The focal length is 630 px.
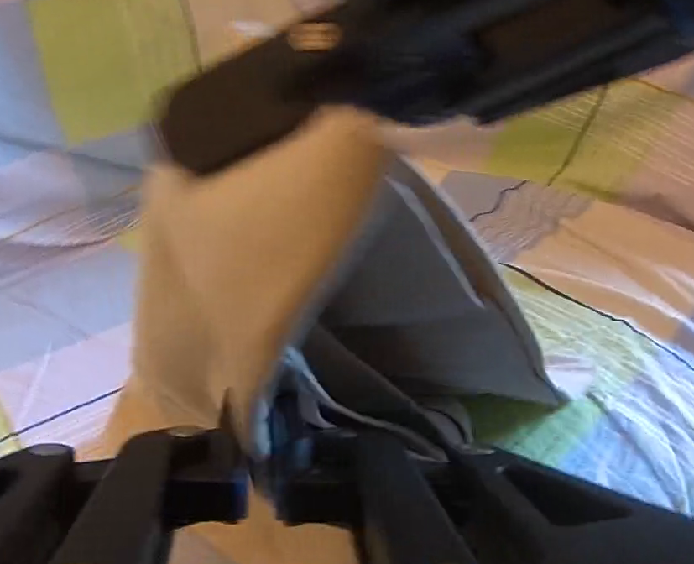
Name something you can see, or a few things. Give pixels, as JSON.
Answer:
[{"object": "cream garment", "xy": [243, 270]}]

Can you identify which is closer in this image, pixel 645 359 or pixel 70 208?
pixel 645 359

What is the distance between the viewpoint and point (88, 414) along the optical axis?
33.6cm

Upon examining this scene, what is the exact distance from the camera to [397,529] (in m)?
0.071

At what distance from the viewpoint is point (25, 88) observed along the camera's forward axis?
47.0cm

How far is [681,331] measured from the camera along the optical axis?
1.228 ft

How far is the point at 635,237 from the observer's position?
47.4 centimetres

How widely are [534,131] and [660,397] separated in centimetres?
33.9

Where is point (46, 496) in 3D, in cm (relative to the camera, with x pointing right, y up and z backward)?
(-3.9, -3.0, -7.4)

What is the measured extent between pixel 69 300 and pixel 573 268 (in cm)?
38.9

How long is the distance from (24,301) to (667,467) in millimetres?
471

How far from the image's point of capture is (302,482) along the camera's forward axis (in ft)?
0.303

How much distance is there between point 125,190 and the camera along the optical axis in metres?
0.571

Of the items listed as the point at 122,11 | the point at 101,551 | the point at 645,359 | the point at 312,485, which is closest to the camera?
the point at 101,551

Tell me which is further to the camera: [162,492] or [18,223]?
[18,223]

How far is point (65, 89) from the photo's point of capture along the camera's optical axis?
1.645 ft

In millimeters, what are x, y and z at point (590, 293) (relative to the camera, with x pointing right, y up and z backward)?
(171, -9, -415)

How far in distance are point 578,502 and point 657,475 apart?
255mm
